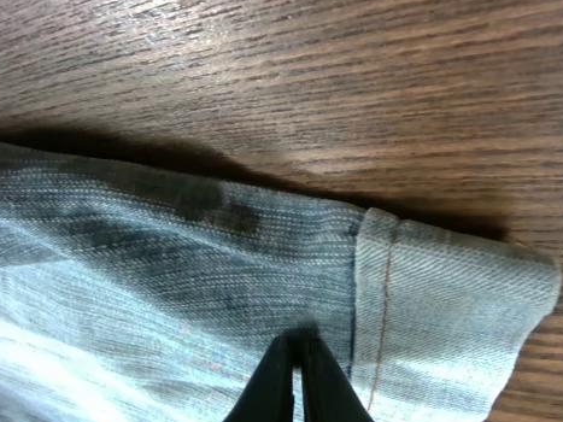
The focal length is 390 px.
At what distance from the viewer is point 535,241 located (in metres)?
0.071

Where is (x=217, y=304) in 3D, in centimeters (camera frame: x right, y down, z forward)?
(-1.6, 2.4, 10.2)

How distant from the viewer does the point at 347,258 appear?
81 mm

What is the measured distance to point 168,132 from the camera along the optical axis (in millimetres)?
91

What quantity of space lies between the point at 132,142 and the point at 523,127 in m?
0.084

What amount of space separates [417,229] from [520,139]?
2.4 centimetres

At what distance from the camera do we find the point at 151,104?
0.291 ft

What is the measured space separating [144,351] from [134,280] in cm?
5.7

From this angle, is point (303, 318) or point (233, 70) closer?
point (233, 70)

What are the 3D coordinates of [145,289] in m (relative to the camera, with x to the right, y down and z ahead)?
(-0.035, 0.021, 0.104)

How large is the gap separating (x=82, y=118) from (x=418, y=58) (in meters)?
0.080

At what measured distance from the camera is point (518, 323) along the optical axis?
0.250 ft

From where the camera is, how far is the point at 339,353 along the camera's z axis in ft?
0.323

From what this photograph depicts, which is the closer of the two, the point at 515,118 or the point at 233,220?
the point at 515,118

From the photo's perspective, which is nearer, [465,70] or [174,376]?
[465,70]

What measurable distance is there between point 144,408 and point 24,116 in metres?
0.130

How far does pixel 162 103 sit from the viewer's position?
87 millimetres

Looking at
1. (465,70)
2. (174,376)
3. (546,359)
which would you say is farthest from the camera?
(174,376)

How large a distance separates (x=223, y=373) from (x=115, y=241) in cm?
6.2

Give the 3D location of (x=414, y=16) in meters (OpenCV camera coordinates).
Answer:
(0.021, -0.031, 0.060)

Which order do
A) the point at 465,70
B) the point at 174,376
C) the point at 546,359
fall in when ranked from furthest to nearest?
the point at 174,376, the point at 546,359, the point at 465,70

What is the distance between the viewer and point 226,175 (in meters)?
0.091

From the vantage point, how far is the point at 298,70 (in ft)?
0.236
